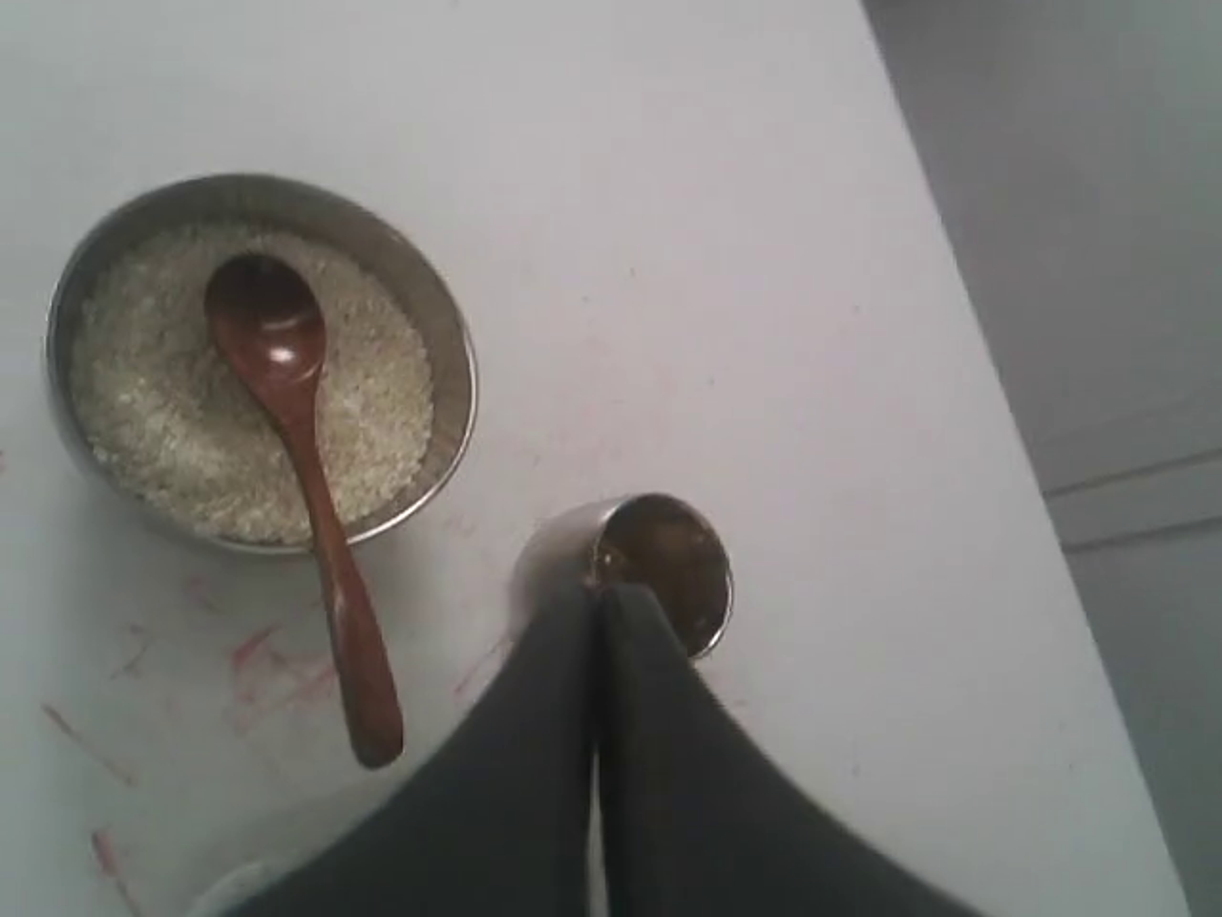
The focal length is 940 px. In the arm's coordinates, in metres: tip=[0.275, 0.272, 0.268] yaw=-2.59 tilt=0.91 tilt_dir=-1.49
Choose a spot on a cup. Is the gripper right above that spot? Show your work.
Cup: pixel (669, 554)
Going straight down, the gripper lands at: (201, 773)
Offset right in the image ~ 0.166 m
Offset up in the image ~ 0.093 m
Image right, in the arm's axes = (cos(yaw), sin(yaw)) = (cos(-2.59), sin(-2.59)) = (-0.852, -0.524)
Image up, in the arm's axes = (-sin(yaw), cos(yaw)) = (0.524, -0.852)
Move = offset right * image right + offset up * image up = 0.166 * (-0.852, -0.524) + 0.093 * (0.524, -0.852) = (-0.093, -0.166) m
Goal = tip + move = (0.275, 0.272) + (-0.093, -0.166) = (0.182, 0.106) m
Length of the move = sqrt((-0.093)**2 + (-0.166)**2) = 0.190 m
Lined up (within 0.02 m)? 0.190 >= 0.02, so no
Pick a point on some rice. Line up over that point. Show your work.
Rice: pixel (163, 409)
Going straight down, the gripper lands at: (201, 773)
Offset right in the image ~ -0.040 m
Offset up in the image ~ 0.111 m
Image right, in the arm's axes = (cos(yaw), sin(yaw)) = (cos(-2.59), sin(-2.59)) = (-0.852, -0.524)
Image up, in the arm's axes = (-sin(yaw), cos(yaw)) = (0.524, -0.852)
Move = offset right * image right + offset up * image up = -0.040 * (-0.852, -0.524) + 0.111 * (0.524, -0.852) = (0.092, -0.074) m
Goal = tip + move = (0.275, 0.272) + (0.092, -0.074) = (0.367, 0.198) m
Length of the move = sqrt(0.092**2 + (-0.074)**2) = 0.118 m
Lined up before moving (within 0.02 m)? 0.118 >= 0.02, so no
